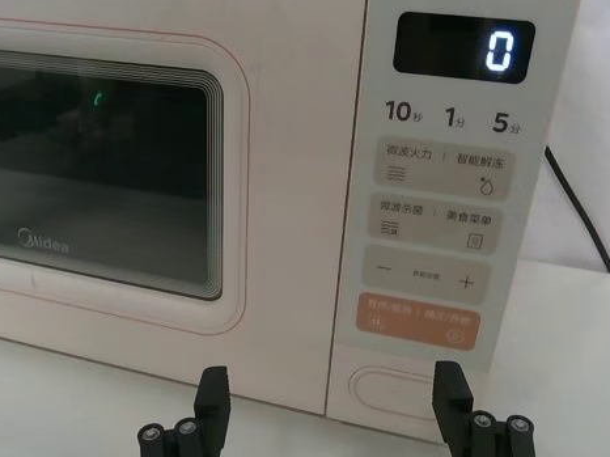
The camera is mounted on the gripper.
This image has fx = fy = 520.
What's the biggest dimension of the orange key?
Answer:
roughly 5.9 cm
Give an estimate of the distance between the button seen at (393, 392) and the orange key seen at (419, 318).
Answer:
roughly 4.9 cm
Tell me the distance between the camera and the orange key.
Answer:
roughly 25.7 cm
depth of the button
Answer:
roughly 27.7 cm
